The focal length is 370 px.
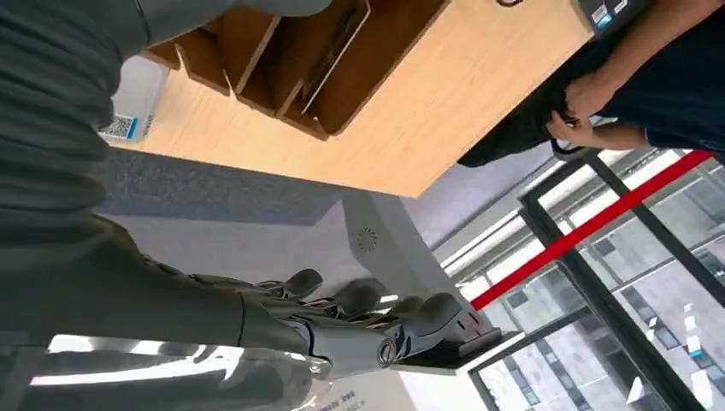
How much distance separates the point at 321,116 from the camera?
22.6 cm

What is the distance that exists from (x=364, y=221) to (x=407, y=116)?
95.8cm

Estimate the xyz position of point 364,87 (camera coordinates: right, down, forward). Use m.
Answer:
(0.001, -0.066, 0.204)

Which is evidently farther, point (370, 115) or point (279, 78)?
point (370, 115)

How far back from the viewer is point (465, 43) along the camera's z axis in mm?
396

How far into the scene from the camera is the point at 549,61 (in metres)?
0.49

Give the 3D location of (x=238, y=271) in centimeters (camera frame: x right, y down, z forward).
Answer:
(-78.0, 39.3, 230.6)

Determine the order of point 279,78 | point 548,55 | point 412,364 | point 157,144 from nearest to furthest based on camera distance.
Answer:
point 279,78, point 157,144, point 548,55, point 412,364

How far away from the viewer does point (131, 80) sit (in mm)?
254

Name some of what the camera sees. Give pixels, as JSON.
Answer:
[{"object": "card", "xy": [334, 46]}]

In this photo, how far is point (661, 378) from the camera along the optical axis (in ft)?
6.97

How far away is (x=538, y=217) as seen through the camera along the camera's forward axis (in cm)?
286.5

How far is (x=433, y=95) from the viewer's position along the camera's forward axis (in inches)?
17.49

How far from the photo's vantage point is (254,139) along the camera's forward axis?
1.266 feet

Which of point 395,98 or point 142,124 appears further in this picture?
point 395,98

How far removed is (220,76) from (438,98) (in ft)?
1.01

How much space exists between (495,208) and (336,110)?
2.81 m

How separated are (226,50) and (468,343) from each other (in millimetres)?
1035
